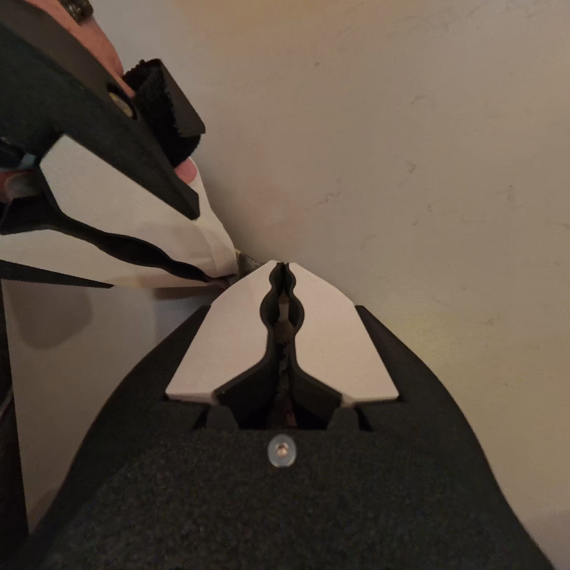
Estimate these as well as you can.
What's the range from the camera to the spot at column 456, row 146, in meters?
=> 0.146 meters.
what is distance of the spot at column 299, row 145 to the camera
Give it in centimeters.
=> 15.4 centimeters.
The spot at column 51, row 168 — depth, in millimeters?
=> 64 millimeters.
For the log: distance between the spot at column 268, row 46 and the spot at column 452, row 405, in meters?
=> 0.226 meters.
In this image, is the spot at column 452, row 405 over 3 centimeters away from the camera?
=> Yep.
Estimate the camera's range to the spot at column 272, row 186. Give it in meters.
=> 0.153 meters.
